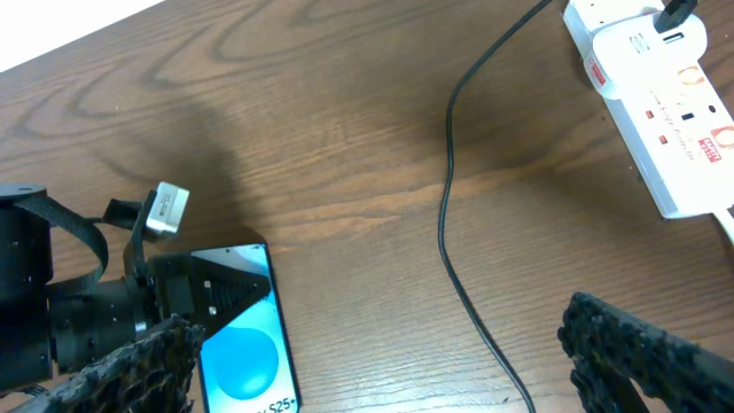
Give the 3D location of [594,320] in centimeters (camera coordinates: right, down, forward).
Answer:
(5.0, 2.5, 8.0)

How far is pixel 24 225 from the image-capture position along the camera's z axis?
209mm

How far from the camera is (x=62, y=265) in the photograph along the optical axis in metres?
0.415

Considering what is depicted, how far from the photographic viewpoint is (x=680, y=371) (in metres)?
0.061

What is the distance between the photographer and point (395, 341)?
1.043 ft

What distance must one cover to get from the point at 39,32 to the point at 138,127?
0.198 meters

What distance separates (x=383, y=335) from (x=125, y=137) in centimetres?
37.1

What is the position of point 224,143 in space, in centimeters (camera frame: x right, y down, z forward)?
(-15.0, -6.5, 39.9)

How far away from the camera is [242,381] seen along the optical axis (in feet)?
1.013

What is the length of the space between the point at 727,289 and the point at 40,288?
0.467 metres

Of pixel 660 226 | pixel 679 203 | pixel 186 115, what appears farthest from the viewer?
pixel 186 115

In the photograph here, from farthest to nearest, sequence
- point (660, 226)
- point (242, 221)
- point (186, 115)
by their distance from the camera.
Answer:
point (186, 115), point (242, 221), point (660, 226)

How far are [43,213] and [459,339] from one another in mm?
301

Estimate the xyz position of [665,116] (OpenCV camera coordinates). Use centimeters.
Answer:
(23.1, -6.7, 28.1)

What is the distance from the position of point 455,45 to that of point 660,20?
6.27 inches

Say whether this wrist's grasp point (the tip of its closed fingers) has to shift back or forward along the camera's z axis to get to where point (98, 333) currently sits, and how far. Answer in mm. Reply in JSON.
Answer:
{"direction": "forward", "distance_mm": 139}

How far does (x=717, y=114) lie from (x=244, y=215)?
405 mm

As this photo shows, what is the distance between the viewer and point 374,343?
0.321m

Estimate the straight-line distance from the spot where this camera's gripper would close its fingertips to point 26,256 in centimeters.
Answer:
22.4

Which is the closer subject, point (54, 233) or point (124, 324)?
point (124, 324)

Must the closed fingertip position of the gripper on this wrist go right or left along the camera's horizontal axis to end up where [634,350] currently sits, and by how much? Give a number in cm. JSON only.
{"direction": "right", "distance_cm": 5.1}

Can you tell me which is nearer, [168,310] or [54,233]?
[168,310]

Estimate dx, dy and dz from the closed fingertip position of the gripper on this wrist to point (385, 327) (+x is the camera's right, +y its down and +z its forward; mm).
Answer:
(20, 72, 227)

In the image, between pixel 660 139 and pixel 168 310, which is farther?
pixel 660 139

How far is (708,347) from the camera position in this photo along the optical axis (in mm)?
268

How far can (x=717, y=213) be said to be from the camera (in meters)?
0.273

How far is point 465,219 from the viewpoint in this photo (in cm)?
32.6
